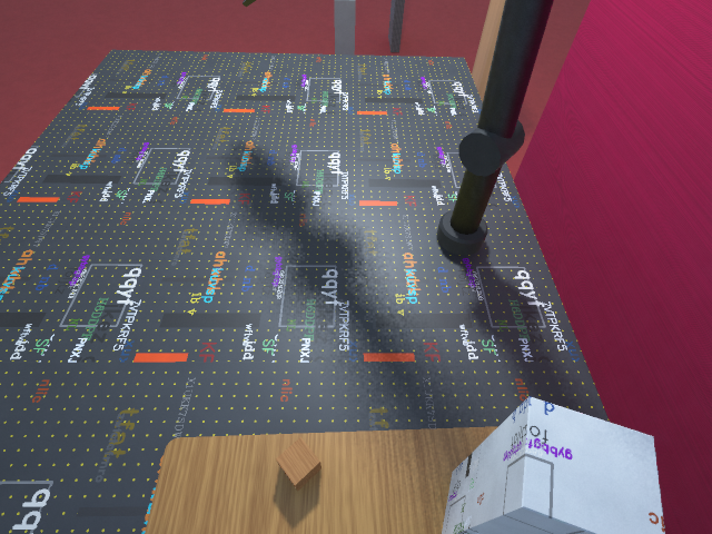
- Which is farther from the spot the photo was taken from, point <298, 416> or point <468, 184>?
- point <468, 184>
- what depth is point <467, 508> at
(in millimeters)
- about 326mm
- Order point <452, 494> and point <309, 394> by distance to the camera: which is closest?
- point <452, 494>
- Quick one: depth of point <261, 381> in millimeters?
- about 493mm
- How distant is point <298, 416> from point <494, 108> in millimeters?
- about 425mm
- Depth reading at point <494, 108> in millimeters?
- about 455mm
